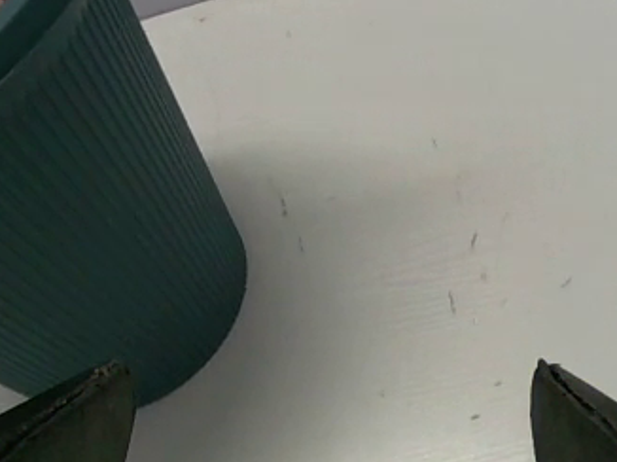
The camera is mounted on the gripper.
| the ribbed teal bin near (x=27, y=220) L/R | Left |
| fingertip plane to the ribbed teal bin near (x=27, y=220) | 11.0 centimetres |
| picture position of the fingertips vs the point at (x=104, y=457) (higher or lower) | Higher |
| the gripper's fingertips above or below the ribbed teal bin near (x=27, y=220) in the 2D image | Below |
